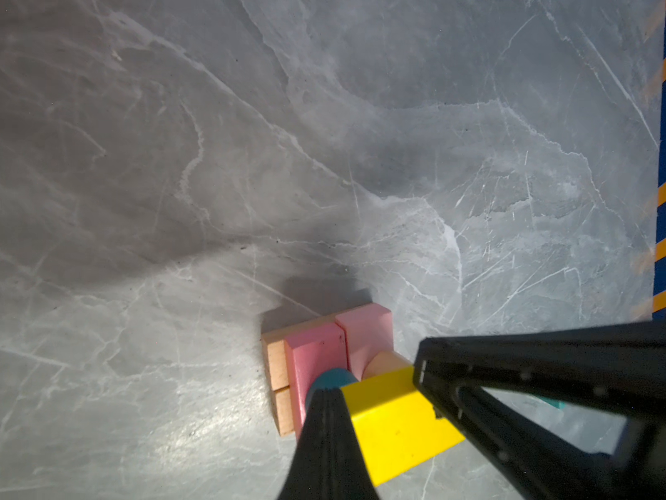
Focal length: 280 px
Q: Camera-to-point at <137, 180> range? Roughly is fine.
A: 12 centimetres.
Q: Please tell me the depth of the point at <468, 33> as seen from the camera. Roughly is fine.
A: 20 centimetres.
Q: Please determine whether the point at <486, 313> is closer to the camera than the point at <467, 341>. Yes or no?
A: No.
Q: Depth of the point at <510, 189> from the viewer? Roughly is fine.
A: 24 centimetres.
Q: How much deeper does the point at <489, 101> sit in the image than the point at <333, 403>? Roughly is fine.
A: 13 centimetres.
